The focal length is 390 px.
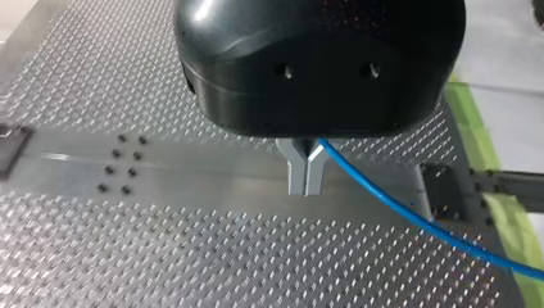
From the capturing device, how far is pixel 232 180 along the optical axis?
0.548 m

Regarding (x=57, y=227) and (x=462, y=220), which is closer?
(x=57, y=227)

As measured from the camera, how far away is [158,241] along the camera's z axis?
480mm

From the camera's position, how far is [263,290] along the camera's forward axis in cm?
45.5

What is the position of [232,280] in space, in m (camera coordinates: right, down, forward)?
(-0.051, 0.134, 0.459)

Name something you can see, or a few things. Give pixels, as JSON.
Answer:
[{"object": "cable", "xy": [402, 211]}]

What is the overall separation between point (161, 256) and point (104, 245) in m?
0.070

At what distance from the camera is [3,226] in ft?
1.554

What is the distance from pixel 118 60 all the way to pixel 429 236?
57.6 centimetres

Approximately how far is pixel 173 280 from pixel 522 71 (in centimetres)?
77.3

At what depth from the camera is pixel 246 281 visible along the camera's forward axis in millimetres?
462

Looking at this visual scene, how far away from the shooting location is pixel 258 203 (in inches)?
20.81

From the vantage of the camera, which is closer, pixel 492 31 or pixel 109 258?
pixel 109 258

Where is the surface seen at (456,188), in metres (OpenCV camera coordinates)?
(0.263, 0.032, 0.573)

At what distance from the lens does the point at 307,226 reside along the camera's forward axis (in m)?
0.513

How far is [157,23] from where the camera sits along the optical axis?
0.761 meters

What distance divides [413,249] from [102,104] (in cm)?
50.7

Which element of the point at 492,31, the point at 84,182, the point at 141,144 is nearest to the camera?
the point at 84,182
